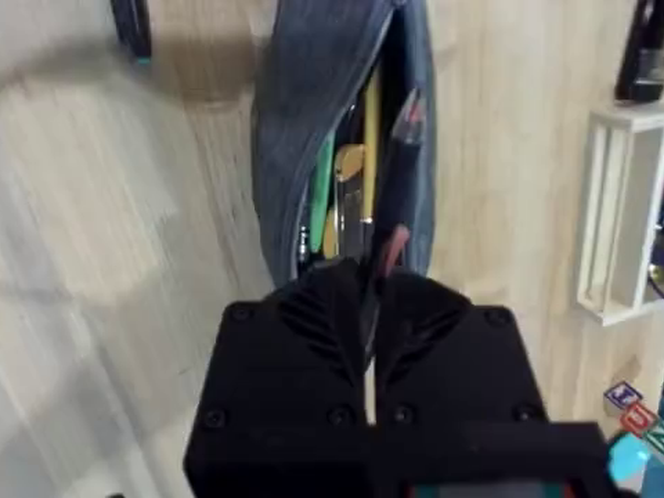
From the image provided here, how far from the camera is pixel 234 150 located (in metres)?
0.315

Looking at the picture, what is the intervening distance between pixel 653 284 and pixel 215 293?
1.239 ft

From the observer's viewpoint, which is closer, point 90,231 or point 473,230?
point 90,231

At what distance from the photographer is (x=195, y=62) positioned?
0.951 ft

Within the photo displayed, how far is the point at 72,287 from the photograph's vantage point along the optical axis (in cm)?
31.7

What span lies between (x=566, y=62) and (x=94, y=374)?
1.304 ft

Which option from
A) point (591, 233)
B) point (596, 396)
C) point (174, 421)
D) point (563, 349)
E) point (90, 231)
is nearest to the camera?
point (90, 231)

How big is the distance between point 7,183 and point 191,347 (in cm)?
14.9

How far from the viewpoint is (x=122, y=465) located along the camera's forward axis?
378 mm

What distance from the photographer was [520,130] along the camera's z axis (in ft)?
1.228

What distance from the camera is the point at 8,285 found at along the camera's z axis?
0.305 m

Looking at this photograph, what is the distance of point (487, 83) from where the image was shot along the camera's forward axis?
35.1cm

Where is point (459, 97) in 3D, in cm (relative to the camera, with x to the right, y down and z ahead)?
(9.0, -10.6, 34.8)

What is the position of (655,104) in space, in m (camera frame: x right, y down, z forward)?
(0.255, -0.115, 0.382)

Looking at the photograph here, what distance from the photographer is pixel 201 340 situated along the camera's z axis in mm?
359

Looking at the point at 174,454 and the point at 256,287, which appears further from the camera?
the point at 174,454

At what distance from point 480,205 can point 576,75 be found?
0.122 meters
